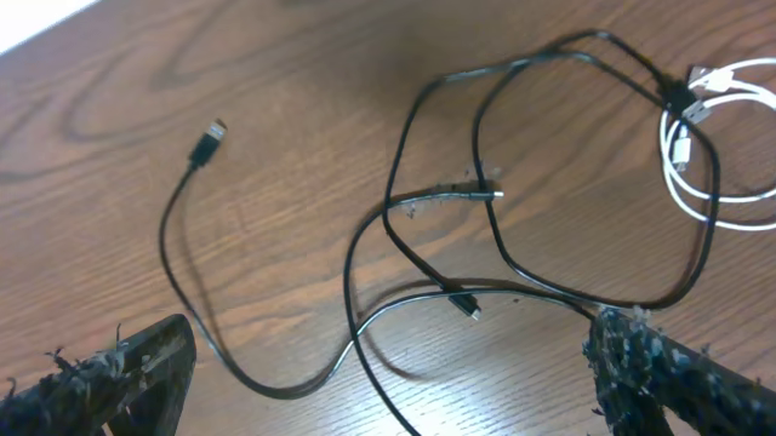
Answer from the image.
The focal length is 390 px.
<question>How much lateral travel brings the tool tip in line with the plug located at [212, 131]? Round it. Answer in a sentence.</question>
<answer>Laterally, the plug located at [212, 131] lies away from the gripper tips by 15 centimeters left.</answer>
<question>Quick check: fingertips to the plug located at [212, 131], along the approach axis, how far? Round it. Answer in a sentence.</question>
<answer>The plug located at [212, 131] lies ahead of the gripper tips, along the gripper axis, by 27 centimeters.</answer>
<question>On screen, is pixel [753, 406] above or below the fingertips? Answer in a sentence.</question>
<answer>Pixel [753, 406] appears below the fingertips in the image.</answer>
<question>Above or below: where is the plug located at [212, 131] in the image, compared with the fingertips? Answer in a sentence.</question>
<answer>The plug located at [212, 131] appears above the fingertips in the image.</answer>
